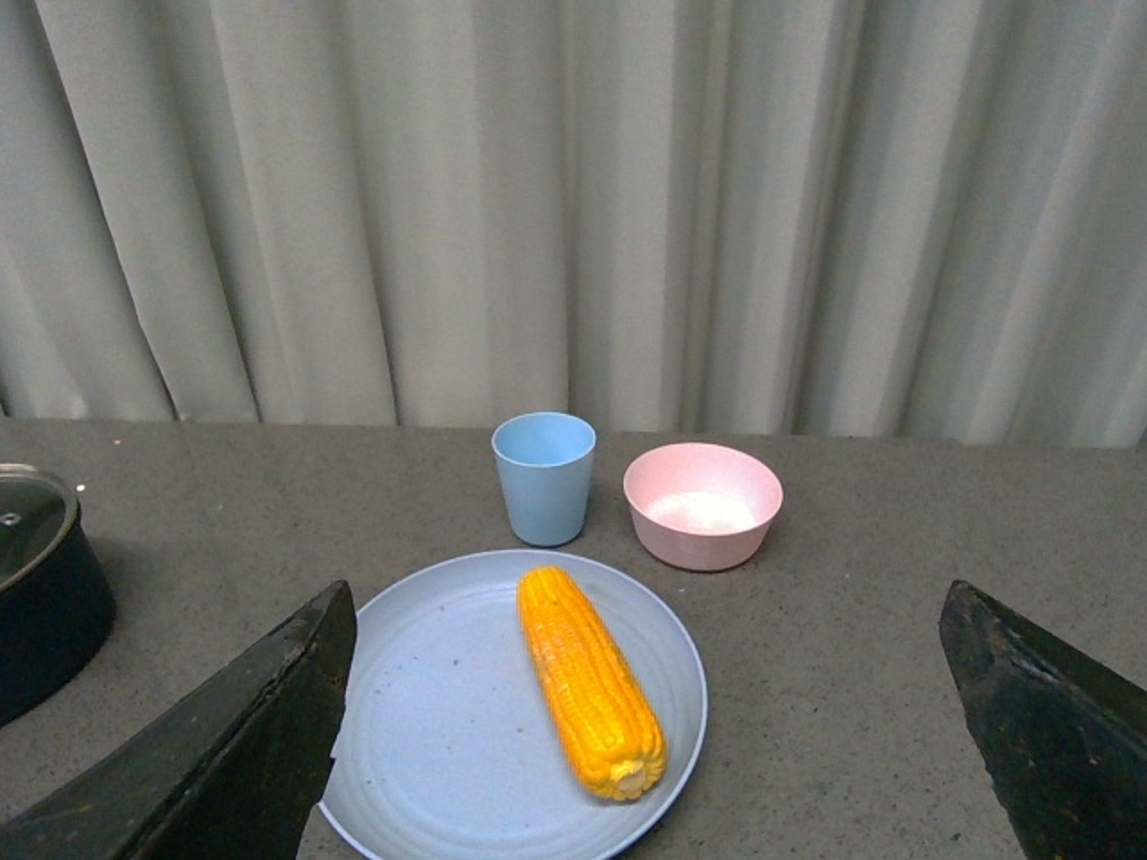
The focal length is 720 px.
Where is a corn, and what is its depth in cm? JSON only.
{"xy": [590, 681], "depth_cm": 38.0}
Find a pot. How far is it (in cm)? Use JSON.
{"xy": [45, 611], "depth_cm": 42.8}
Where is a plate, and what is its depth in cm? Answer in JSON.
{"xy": [432, 719], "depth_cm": 41.1}
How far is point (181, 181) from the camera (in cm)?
57.8
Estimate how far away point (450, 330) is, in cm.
65.7
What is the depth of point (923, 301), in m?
0.640
